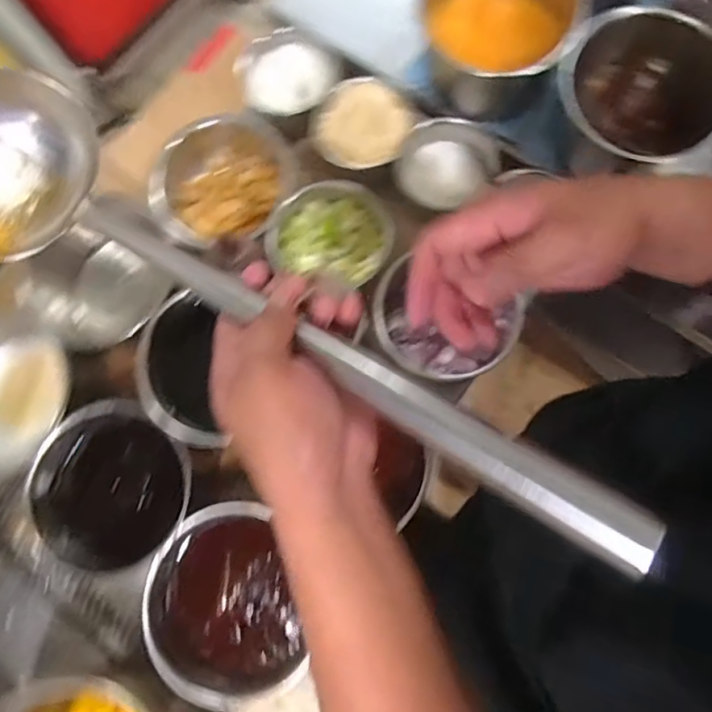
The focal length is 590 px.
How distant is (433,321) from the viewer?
0.37 meters

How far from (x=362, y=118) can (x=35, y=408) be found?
1.702 feet

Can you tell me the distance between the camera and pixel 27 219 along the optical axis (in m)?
0.52

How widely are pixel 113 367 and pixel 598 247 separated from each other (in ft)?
2.10

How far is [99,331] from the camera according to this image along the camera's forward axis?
0.76 m

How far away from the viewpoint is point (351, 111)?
71.8 centimetres

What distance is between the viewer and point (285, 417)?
0.32 metres

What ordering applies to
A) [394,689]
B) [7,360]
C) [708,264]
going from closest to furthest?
[394,689]
[708,264]
[7,360]

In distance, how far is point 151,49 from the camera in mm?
1641

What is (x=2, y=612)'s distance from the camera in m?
0.78

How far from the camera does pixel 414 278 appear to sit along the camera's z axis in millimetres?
360

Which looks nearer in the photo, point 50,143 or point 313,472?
point 313,472

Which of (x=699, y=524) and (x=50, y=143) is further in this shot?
(x=50, y=143)

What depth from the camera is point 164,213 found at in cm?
71.5

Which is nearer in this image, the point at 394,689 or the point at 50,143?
the point at 394,689

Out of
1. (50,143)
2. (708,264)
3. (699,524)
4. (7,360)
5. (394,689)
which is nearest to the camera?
(699,524)

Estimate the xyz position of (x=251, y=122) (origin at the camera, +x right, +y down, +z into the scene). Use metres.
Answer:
(-0.133, -0.299, 0.741)

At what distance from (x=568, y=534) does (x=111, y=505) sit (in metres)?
0.54

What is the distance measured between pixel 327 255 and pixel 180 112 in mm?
1338

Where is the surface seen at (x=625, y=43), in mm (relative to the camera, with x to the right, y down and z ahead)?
(292, -340, 610)

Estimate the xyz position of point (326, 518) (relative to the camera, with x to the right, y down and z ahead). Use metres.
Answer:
(-0.015, 0.084, 0.317)

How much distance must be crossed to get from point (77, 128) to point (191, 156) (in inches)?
11.01

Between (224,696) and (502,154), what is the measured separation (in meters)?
0.65
